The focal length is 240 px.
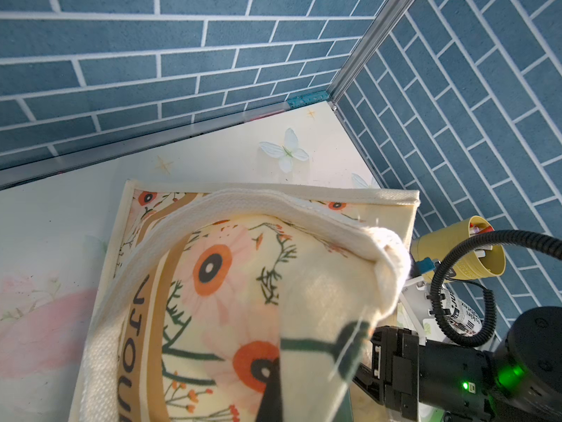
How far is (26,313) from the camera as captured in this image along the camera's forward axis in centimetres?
27.4

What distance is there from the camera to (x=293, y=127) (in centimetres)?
55.4

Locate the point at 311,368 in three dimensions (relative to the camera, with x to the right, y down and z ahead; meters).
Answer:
(0.010, 0.046, 0.071)

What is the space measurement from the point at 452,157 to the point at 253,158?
455 millimetres

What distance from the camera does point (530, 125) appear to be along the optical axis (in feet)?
1.41

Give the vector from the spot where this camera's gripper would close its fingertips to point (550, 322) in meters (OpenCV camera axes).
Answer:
(0.184, 0.015, 0.061)

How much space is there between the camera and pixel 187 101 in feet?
1.35

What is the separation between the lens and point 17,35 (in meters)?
0.23

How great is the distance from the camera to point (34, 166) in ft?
1.12

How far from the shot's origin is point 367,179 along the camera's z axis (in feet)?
1.98

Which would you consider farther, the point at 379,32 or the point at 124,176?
the point at 379,32

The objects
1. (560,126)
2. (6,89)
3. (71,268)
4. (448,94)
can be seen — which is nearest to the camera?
(6,89)

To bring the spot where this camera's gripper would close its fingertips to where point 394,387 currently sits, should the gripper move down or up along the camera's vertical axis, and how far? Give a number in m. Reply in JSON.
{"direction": "down", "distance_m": 0.091}

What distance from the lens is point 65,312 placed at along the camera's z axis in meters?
0.29

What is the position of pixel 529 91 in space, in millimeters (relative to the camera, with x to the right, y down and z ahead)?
(442, -198, 420)

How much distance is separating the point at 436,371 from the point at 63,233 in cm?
45.0

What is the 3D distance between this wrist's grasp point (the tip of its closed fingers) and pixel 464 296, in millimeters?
735

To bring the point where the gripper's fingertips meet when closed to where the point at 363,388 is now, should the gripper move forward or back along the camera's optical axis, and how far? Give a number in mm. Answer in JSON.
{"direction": "forward", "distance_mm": 124}

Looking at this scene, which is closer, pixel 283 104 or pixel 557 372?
pixel 557 372

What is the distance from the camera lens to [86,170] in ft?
1.16

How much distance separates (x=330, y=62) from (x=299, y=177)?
0.27 meters

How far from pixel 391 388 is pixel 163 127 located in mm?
484

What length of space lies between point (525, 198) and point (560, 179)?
0.06 meters

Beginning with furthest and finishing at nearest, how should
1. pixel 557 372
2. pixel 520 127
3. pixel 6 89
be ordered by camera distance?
1. pixel 520 127
2. pixel 6 89
3. pixel 557 372

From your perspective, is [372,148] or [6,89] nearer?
[6,89]

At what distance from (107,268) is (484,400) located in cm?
42.4

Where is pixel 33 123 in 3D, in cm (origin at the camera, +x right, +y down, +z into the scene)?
(-30.3, -10.0, 30.6)
